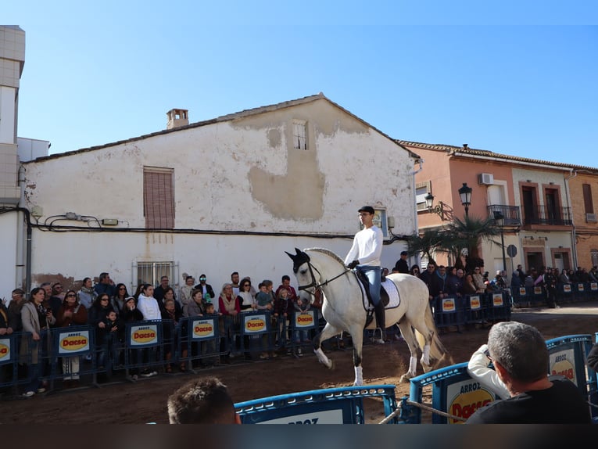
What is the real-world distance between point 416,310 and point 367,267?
61.9 inches

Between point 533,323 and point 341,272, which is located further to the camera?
point 533,323

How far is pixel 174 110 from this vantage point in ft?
60.7

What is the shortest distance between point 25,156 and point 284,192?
9517mm

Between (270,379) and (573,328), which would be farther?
(573,328)

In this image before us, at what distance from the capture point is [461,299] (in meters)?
14.3

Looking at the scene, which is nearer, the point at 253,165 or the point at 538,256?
the point at 253,165

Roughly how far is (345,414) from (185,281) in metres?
10.8

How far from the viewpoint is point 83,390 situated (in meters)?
8.34

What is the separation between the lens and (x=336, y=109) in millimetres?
18780

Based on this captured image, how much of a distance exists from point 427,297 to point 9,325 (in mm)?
7816

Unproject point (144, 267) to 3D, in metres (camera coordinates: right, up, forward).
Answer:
(-4.56, -1.28, 13.43)

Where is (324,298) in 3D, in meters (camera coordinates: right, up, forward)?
(0.45, -1.28, 7.89)

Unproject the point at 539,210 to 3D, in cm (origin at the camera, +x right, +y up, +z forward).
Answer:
(1540, 93, 2916)

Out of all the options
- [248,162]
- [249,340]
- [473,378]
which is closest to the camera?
[473,378]

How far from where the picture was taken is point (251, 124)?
16.4 metres

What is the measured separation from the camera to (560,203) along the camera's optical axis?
1195 inches

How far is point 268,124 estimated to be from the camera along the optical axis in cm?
1688

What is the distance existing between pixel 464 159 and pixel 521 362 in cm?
2656

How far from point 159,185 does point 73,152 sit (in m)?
2.55

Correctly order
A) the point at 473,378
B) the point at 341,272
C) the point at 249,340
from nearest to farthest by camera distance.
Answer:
the point at 473,378 < the point at 341,272 < the point at 249,340

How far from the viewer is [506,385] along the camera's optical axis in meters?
2.20

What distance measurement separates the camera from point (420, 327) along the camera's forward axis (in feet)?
28.2
